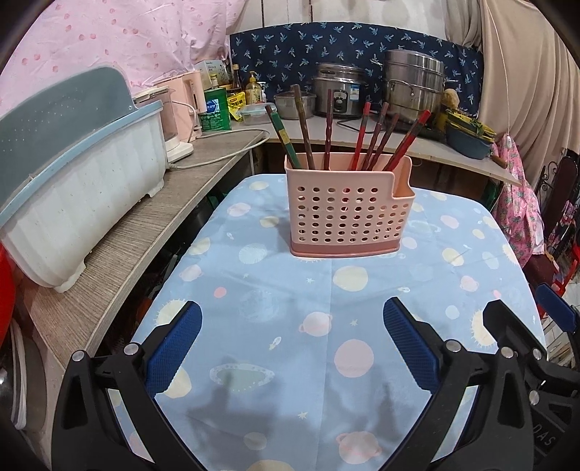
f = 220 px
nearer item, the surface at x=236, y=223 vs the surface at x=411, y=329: The surface at x=411, y=329.
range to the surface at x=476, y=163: 614 mm.
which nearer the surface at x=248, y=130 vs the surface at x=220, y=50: The surface at x=248, y=130.
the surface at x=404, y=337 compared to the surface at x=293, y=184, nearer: The surface at x=404, y=337.
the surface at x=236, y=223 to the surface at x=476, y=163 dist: 897 mm.
